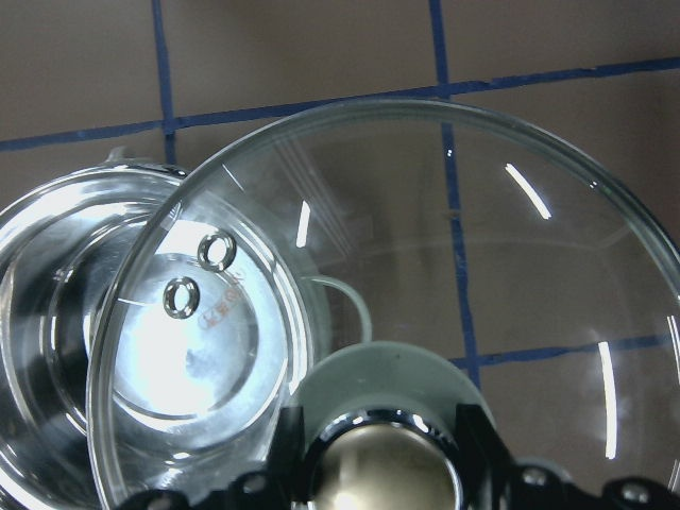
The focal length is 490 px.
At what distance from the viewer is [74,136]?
432mm

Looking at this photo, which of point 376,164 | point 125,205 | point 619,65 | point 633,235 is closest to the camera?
point 633,235

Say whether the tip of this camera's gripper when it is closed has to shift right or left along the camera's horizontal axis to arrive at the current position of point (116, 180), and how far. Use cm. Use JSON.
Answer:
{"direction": "left", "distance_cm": 15.7}

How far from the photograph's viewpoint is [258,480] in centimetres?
11.0

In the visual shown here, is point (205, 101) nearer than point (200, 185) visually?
No

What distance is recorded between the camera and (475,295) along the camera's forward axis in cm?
42.7

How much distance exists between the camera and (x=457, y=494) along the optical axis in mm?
130

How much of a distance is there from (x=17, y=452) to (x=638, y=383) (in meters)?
0.48

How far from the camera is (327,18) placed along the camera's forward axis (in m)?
0.43

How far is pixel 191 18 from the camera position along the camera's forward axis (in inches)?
16.86

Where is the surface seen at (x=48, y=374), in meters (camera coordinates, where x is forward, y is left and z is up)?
(0.373, 0.227, -0.094)

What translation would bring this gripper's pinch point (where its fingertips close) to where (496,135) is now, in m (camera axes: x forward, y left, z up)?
(0.030, -0.047, 0.105)

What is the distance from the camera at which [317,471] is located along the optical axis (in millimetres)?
132

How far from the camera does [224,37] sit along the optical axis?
1.404 ft

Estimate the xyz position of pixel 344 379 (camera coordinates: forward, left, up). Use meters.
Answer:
(0.150, 0.001, -0.039)

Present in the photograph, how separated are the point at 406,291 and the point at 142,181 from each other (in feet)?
0.75

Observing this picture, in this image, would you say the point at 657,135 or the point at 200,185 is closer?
the point at 200,185

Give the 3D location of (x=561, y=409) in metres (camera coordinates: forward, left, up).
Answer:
(0.425, -0.186, -0.137)

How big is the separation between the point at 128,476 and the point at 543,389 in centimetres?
34.4

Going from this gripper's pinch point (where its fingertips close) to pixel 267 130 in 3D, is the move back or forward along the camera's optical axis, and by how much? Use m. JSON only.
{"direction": "forward", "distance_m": 0.035}

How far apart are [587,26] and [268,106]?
28.4 centimetres

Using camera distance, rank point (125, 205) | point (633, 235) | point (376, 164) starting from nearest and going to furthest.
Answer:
1. point (633, 235)
2. point (125, 205)
3. point (376, 164)

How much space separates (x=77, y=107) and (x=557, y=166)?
412mm

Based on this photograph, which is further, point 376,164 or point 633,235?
point 376,164

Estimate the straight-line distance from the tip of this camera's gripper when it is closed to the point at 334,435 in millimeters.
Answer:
32

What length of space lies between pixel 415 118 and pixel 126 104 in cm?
33.3

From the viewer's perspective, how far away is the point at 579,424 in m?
0.42
